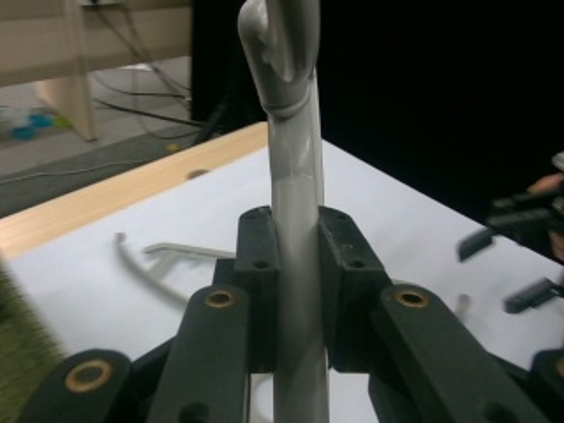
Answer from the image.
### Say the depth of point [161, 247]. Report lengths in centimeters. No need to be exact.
about 45 cm

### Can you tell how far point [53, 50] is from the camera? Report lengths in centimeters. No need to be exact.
about 138 cm

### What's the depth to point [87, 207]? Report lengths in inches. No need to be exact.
about 20 in

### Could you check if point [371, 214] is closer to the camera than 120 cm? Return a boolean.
true

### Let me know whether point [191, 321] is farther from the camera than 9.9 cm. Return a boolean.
false

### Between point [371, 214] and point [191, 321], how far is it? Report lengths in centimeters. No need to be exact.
about 53 cm

